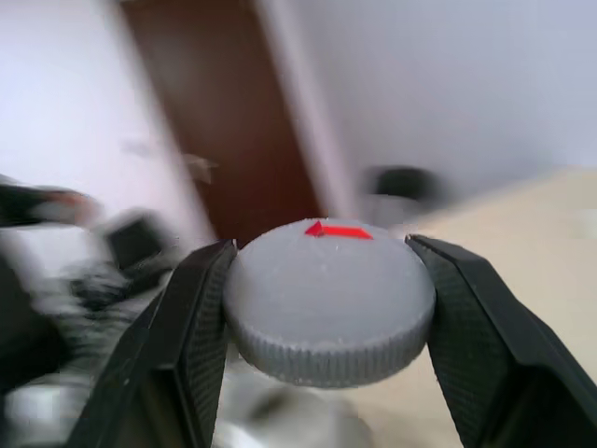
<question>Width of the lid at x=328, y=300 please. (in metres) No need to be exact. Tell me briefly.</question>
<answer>The lid at x=328, y=300 has a width of 0.05 m.</answer>
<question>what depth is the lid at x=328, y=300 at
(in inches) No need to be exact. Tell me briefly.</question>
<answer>The range from the camera to the lid at x=328, y=300 is 3 in.</answer>
